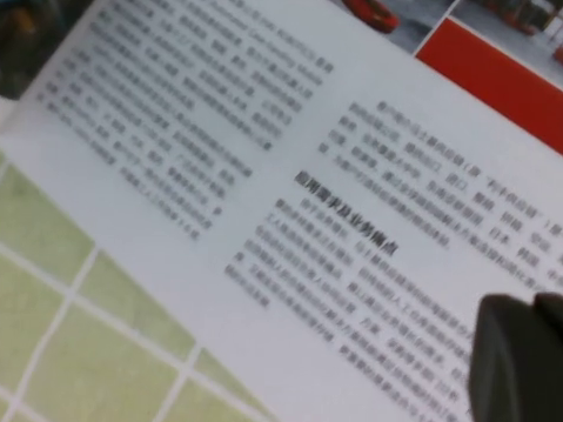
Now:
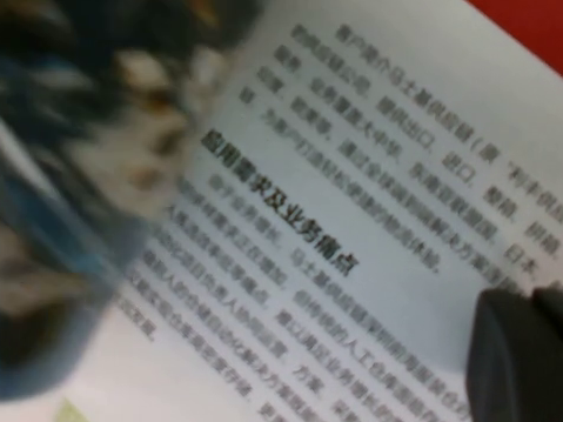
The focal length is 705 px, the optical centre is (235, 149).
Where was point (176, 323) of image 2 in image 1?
[283, 297]
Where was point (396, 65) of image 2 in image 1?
[415, 122]
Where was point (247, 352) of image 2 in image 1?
[329, 312]
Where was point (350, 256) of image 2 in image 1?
[393, 243]
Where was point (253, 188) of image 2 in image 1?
[329, 205]
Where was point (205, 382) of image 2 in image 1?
[303, 333]
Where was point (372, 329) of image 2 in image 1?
[409, 289]
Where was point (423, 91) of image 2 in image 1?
[432, 137]
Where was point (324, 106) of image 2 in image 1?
[372, 150]
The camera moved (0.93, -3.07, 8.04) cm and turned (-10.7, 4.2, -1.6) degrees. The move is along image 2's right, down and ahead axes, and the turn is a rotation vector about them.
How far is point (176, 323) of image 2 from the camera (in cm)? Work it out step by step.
Match in image 1: (283, 297)
Lens distortion: small
With the camera's turn undone = (283, 297) rotated by (10.7, -4.2, 1.6) degrees = (228, 164)
Shift in y = 164 - 323 = -159 px
Pixels from centre = 164 - 149 = 15 px
Depth = (focal length * move down - pixels from centre * move ahead) / shift = (705 * (-3.07) - 15 * 8.04) / (-159) = (-2164.35 - 120.6) / (-159) = -2284.95 / (-159) = 14.4 cm
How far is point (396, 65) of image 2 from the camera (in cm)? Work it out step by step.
Match in image 1: (415, 122)
Lens distortion: small
With the camera's turn undone = (415, 122) rotated by (10.7, -4.2, 1.6) degrees = (367, -6)
Shift in y = -6 - 65 = -71 px
Pixels from centre = -6 - 149 = -155 px
Depth = (focal length * move down - pixels from centre * move ahead) / shift = (705 * (-3.07) - (-155) * 8.04) / (-71) = (-2164.35 - (-1246.2)) / (-71) = -918.15 / (-71) = 12.9 cm
